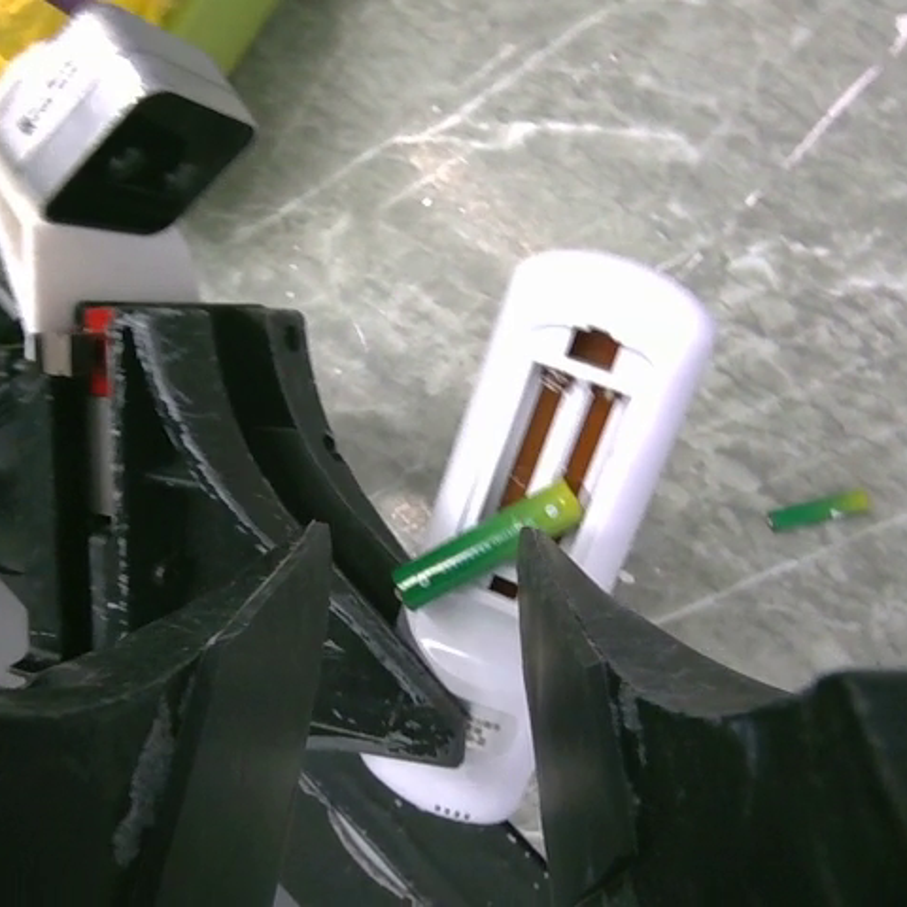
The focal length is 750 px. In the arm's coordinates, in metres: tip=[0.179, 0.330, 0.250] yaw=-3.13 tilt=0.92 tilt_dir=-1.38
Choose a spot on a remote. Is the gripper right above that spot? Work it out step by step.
Remote: pixel (594, 378)
Spot straight below the gripper: (440, 534)
Error right in the picture ≈ 0.034 m
Error up in the picture ≈ 0.033 m
Picture right, in the arm's axes = (cos(yaw), sin(yaw)) = (cos(-3.13), sin(-3.13)) = (-1.000, -0.012)
Picture up, in the arm's axes = (-sin(yaw), cos(yaw)) = (0.012, -1.000)
Move = error right · picture right + error up · picture up = 0.034 · (-1.000, -0.012) + 0.033 · (0.012, -1.000) = (-0.034, -0.033) m
Target = tip + move = (0.179, 0.330) + (-0.034, -0.033) = (0.145, 0.297) m
Distance to move = √((-0.034)² + (-0.033)²) = 0.047 m
Lined up (within 0.02 m)? 0.047 ≥ 0.02, so no
